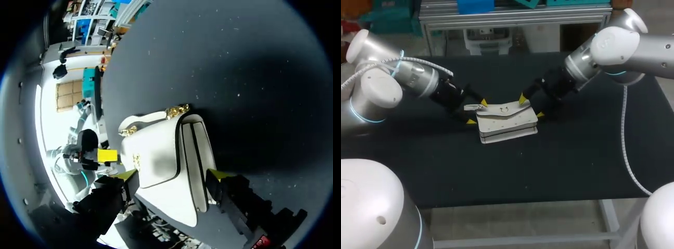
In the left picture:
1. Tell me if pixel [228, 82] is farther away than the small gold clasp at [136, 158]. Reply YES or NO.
NO
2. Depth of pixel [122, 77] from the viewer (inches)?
Approximately 11.6 in.
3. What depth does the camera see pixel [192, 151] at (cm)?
Roughly 11.6 cm.
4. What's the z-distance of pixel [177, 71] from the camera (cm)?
Its depth is about 14.2 cm.
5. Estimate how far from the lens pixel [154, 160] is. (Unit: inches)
About 5.0 in.
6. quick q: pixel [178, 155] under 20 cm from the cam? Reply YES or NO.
YES
